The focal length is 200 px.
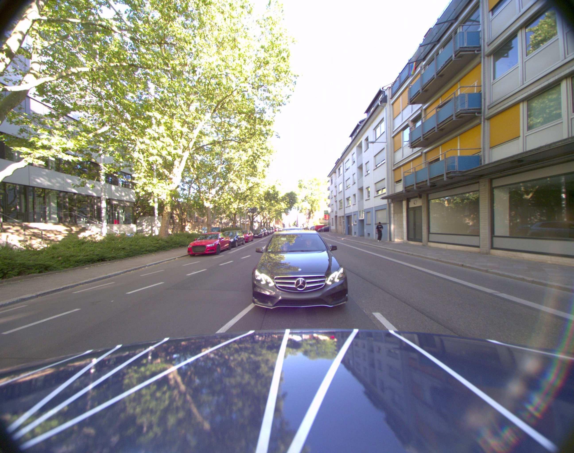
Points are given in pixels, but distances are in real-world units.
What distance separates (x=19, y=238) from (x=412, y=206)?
24.8 meters

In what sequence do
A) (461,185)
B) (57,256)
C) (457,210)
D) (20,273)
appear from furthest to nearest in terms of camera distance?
(457,210)
(461,185)
(57,256)
(20,273)

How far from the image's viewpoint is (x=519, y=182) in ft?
25.3

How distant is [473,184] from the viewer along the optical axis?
959 cm

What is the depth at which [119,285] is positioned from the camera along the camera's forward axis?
21.9 ft

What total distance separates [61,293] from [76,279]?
1.54m

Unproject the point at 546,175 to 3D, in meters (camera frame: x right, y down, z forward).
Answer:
(8.83, -1.84, 6.90)

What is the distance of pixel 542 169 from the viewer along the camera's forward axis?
6950 millimetres

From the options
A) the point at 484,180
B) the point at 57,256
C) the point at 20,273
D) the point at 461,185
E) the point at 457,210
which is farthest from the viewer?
the point at 457,210

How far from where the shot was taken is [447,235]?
446 inches

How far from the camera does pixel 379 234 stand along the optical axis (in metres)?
17.8

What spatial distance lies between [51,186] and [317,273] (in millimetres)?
26610

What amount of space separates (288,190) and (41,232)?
43224mm

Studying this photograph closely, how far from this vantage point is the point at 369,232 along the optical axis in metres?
22.5

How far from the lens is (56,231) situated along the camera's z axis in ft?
46.5

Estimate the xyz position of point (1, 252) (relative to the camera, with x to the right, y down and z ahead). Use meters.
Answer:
(-9.06, 0.74, 6.37)

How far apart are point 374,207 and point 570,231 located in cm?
1327

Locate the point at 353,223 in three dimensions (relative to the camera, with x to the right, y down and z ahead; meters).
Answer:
(9.13, -0.78, 28.19)

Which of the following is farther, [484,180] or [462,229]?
[462,229]

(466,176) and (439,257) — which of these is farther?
(439,257)

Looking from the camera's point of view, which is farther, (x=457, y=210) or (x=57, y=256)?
(x=457, y=210)

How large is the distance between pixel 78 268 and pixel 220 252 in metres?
6.41

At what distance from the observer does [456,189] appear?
413 inches
